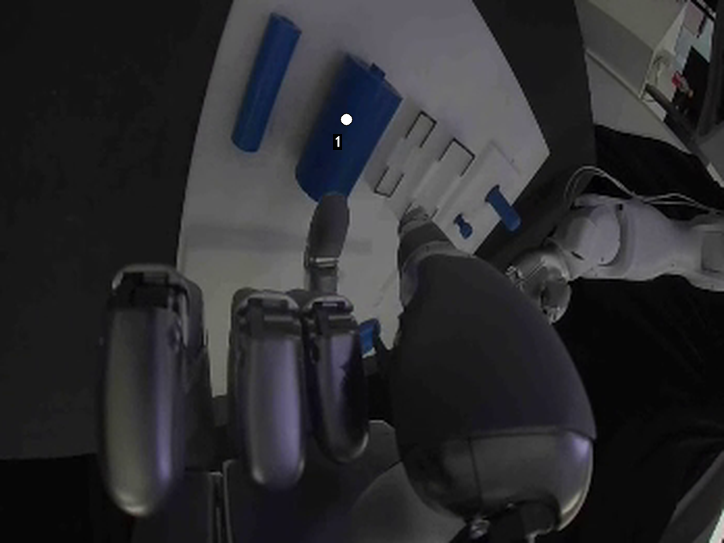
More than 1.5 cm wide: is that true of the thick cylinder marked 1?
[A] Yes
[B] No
[A]
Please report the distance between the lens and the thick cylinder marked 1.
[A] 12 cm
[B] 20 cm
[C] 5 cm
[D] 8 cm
[A]
